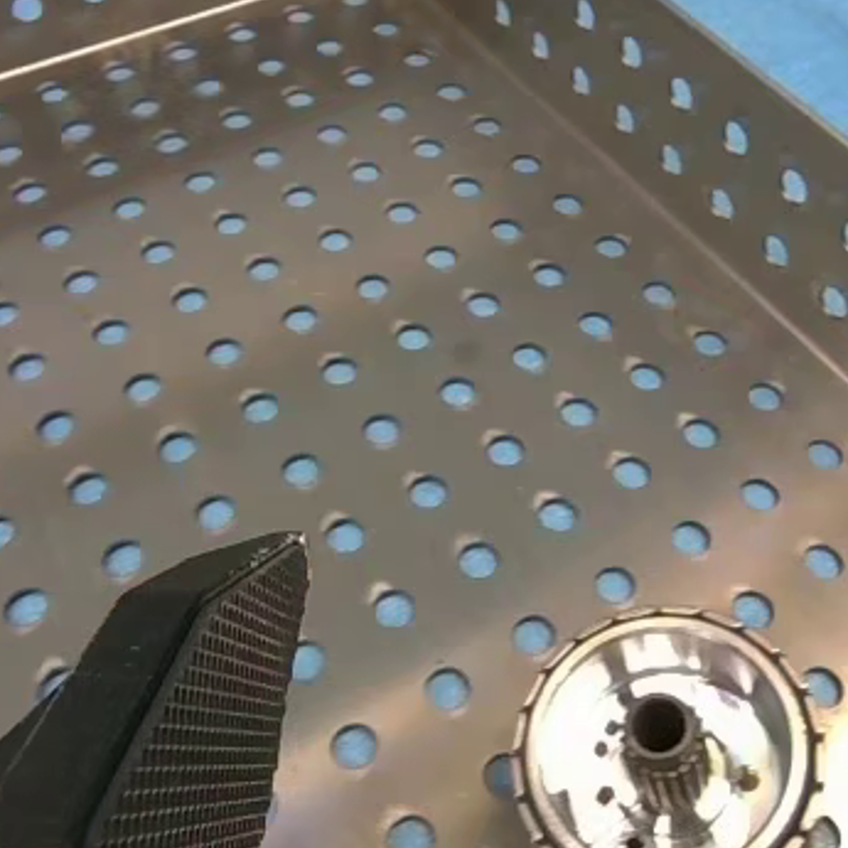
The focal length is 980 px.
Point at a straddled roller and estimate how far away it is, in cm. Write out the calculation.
Position in the image: (664, 804)
Opposite edges: (512, 757), (809, 799)
Span in the image = √((809 − 512)² + (799 − 757)²) = 300 px
Physical span ≈ 4.3 cm
Distance = focal length × physical span / span in the image = 980 × 4.3 / 300 = 14.0 cm
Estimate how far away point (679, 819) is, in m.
0.14
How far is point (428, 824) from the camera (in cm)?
16.4
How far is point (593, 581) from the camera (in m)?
0.19
